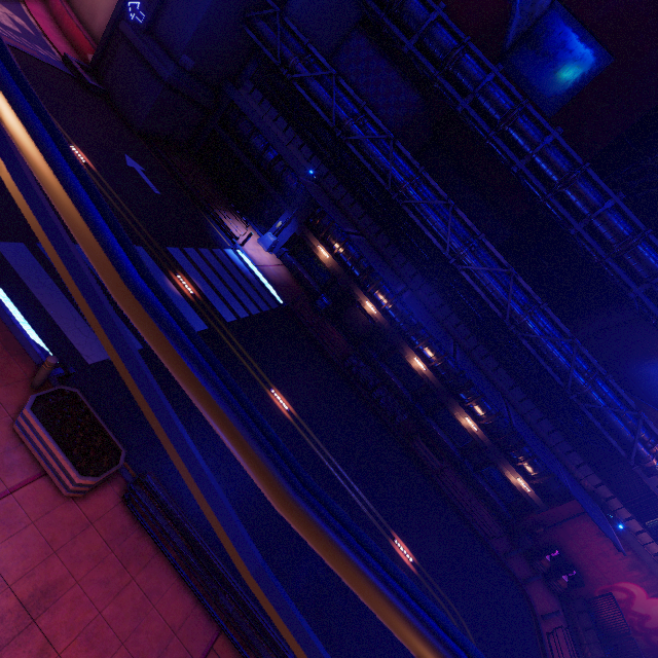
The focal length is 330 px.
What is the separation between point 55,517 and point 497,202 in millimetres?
33592

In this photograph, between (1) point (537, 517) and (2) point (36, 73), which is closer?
(2) point (36, 73)

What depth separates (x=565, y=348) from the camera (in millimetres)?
18719

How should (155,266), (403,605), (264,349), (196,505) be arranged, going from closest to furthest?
(403,605) → (196,505) → (155,266) → (264,349)

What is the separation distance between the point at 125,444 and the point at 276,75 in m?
23.3

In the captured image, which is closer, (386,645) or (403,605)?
(403,605)

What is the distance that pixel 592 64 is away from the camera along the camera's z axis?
25188mm

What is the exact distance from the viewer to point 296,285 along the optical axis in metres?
23.1

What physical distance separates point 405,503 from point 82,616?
524 inches

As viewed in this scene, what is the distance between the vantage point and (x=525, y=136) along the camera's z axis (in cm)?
1945

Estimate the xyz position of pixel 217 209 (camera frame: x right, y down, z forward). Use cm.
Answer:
(-734, -788, 2166)

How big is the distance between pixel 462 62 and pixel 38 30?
25.7m

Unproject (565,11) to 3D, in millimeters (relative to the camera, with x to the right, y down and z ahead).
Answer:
(18053, -24162, 25062)

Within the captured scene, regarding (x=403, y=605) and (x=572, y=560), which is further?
(x=572, y=560)

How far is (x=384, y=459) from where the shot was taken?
56.1 ft

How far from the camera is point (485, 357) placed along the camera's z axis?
20688 millimetres

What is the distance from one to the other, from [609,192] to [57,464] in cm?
2644

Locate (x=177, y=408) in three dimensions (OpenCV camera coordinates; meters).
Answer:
(-4.72, 2.48, 10.24)

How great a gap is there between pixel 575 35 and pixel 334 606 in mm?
39092

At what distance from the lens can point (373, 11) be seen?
2131cm

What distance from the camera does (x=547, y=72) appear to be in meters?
26.2

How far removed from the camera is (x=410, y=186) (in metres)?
18.8

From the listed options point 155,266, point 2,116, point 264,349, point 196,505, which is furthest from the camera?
point 264,349
